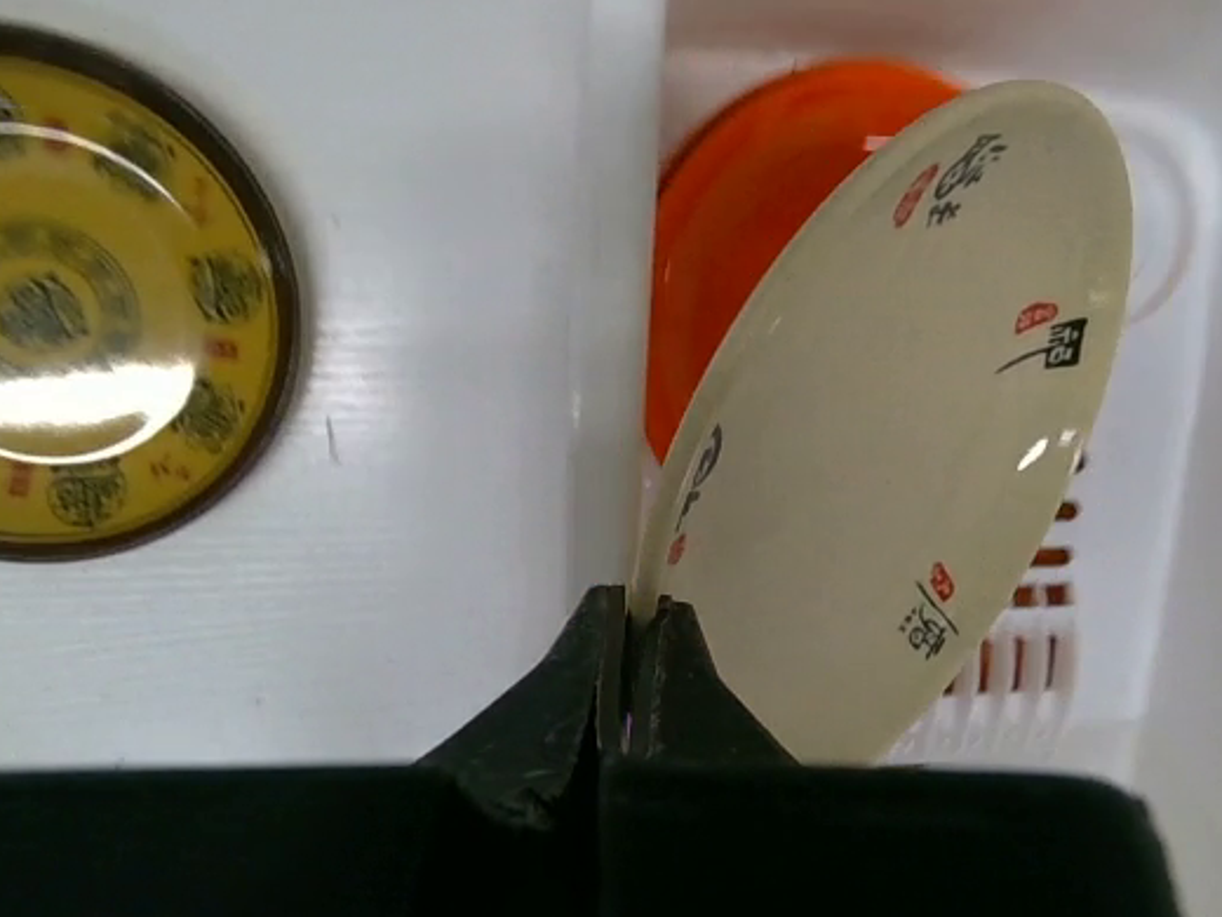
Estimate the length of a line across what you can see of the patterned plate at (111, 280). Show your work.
True size: about 14.2 cm
Edges: (113, 59), (113, 549)
Size in pixels = 549 - 59 = 490 px
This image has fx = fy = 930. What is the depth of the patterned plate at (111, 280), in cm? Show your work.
Depth = focal length * true size / size in pixels = 930 * 14.2 / 490 = 27.0 cm
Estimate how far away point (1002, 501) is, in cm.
22.6
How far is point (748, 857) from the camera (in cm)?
3.2
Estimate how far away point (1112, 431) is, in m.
0.346
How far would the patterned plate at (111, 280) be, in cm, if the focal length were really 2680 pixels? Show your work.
Depth = focal length * true size / size in pixels = 2680 * 14.2 / 490 = 77.7 cm
